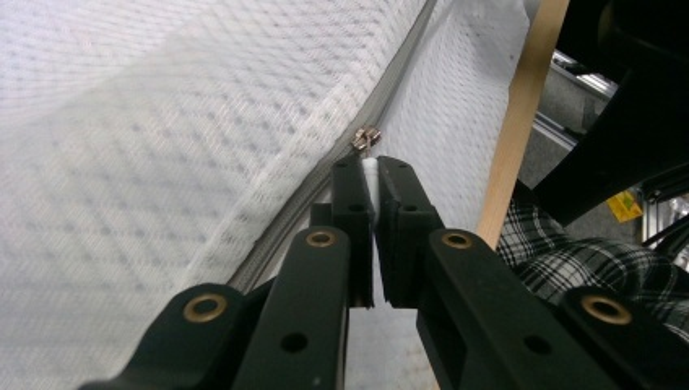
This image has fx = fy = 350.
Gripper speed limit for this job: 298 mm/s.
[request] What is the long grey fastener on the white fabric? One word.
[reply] Zipper
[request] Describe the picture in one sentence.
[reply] A black two-fingered gripper reaches toward the metal slider of a grey zipper on white textured fabric, with a wooden edge and black-and-white plaid cloth to the right.
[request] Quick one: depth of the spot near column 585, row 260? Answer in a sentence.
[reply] From the viewpoint of this photo, the spot near column 585, row 260 is 10.2 inches away.
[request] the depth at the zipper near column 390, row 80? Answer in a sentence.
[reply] The distance between the lens and the zipper near column 390, row 80 is 6.7 inches.
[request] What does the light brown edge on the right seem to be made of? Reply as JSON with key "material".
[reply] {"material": "wood"}
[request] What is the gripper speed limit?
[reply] 298 mm/s
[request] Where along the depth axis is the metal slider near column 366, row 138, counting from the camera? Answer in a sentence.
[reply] The distance between the lens and the metal slider near column 366, row 138 is 5.9 inches.
